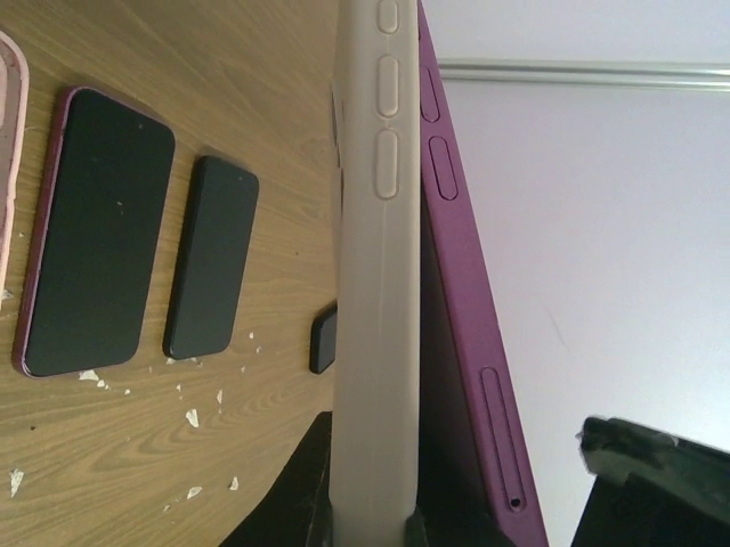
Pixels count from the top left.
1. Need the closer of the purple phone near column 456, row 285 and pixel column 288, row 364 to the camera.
Closer: the purple phone near column 456, row 285
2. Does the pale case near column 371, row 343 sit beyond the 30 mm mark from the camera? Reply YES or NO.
YES
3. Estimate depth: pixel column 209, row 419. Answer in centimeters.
37.4 cm.
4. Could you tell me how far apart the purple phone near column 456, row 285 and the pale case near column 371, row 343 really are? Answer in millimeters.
Around 17 mm, point to point.
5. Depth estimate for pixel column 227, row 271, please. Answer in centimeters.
Somewhere near 35.1 cm.
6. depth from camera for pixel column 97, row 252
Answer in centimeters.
Roughly 23.7 cm from the viewpoint.
